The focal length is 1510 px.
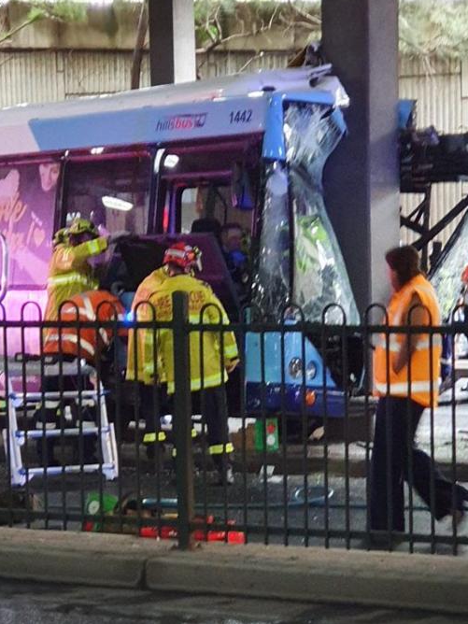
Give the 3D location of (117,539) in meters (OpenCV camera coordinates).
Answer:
(-0.69, 1.34, 8.87)

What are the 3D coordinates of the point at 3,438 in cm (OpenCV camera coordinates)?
(-215, 118, 1402)

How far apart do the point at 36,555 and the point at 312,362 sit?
6.01m

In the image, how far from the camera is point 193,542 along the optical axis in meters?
8.59

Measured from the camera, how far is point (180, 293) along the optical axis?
8.52 metres

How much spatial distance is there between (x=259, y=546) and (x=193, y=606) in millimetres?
705

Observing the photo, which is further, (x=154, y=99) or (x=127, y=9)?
(x=127, y=9)

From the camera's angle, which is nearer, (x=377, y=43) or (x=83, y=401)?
(x=83, y=401)

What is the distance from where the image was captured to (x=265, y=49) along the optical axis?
104 ft

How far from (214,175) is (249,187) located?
1.93ft

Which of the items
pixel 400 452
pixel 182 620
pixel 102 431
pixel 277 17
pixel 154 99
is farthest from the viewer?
pixel 277 17

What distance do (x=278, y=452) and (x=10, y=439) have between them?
288 cm

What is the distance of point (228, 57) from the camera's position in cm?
3209

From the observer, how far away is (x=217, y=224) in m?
14.7

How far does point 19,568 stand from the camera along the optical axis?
8.69m

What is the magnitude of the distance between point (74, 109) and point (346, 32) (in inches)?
128

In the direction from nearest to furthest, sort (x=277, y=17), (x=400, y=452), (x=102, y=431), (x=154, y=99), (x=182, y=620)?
1. (x=182, y=620)
2. (x=400, y=452)
3. (x=102, y=431)
4. (x=154, y=99)
5. (x=277, y=17)

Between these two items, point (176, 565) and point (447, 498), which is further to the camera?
point (447, 498)

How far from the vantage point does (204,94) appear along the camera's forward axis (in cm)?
1586

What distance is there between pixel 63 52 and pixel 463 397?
1723 centimetres

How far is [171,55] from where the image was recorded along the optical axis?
80.5 feet

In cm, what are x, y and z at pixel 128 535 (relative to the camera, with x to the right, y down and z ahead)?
(-64, 135, 909)

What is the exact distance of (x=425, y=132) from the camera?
18.0m
